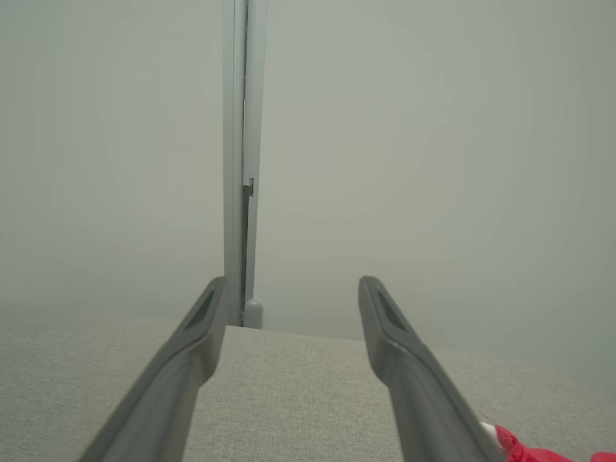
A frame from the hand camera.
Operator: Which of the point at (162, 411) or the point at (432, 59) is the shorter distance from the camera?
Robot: point at (162, 411)
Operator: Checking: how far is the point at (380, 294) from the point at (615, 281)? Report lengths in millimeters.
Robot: 828
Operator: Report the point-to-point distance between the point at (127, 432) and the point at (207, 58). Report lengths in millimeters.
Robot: 639
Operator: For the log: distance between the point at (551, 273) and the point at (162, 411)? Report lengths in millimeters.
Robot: 793
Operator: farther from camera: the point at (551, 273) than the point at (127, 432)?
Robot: Yes.
